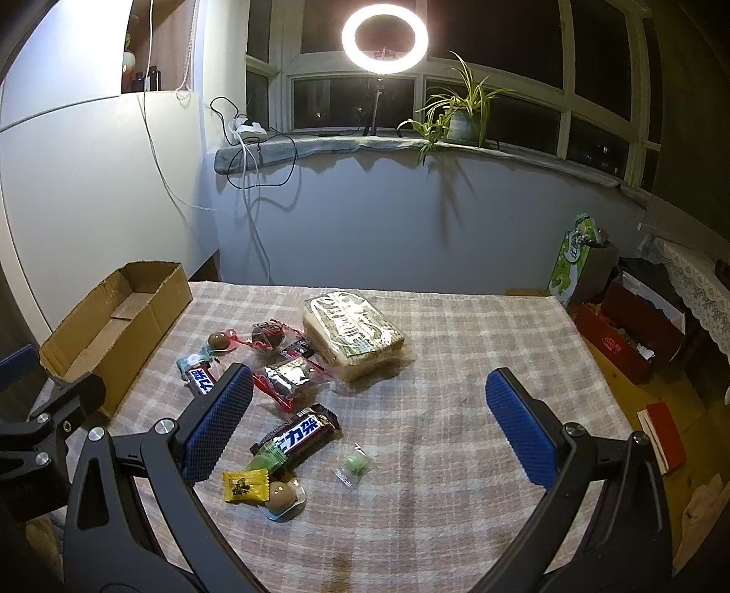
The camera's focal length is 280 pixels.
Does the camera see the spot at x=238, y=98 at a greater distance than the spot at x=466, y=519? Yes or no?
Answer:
yes
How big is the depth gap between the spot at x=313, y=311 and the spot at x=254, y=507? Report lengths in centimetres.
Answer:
about 16 centimeters
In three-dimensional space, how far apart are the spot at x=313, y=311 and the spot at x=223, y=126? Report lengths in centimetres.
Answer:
about 80 centimeters
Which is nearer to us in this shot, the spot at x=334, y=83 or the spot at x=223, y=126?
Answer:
the spot at x=223, y=126
